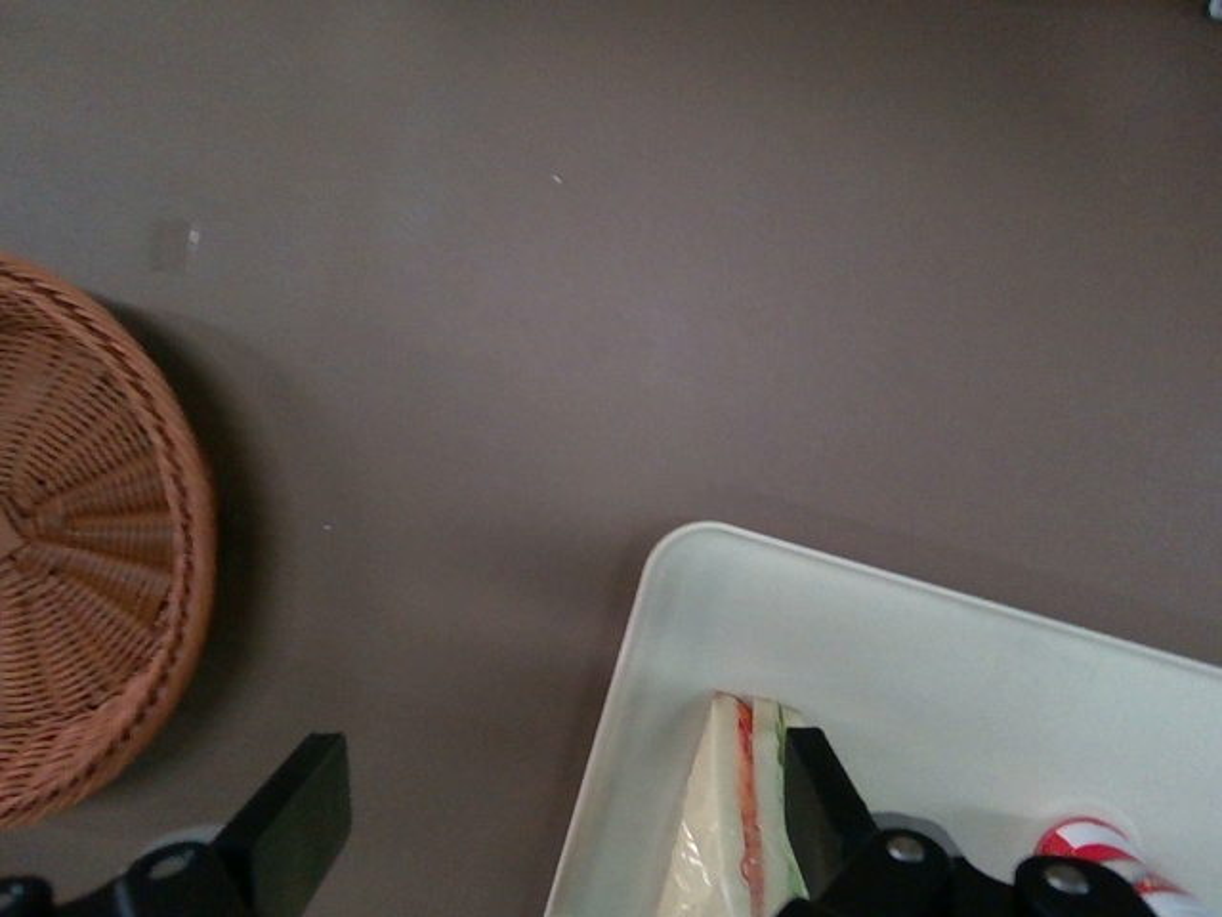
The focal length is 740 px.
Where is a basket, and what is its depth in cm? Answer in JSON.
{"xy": [77, 575], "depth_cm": 39.8}
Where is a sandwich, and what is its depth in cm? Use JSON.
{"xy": [736, 824], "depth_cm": 36.6}
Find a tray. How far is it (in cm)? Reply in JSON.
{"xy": [917, 652], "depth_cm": 37.1}
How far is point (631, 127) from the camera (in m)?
0.38
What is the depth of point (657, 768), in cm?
38.5
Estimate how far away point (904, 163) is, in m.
0.37
